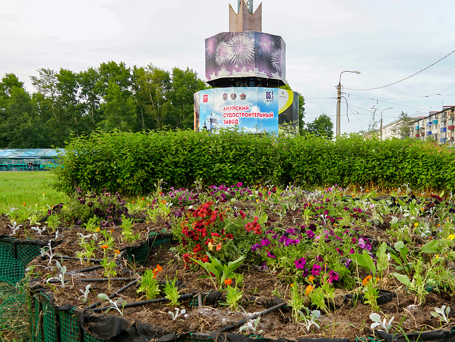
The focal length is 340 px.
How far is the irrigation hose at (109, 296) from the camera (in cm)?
193.4
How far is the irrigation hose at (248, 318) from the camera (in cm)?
171.1
